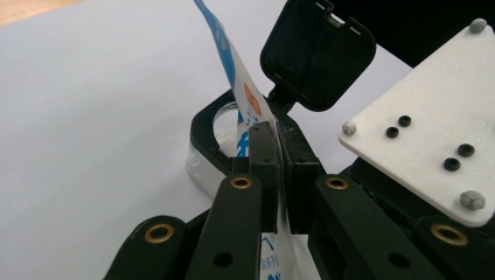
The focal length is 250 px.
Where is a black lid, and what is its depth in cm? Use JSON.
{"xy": [319, 49], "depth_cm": 18.1}
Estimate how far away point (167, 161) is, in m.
0.251
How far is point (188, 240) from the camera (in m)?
0.061
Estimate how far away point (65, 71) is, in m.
0.273
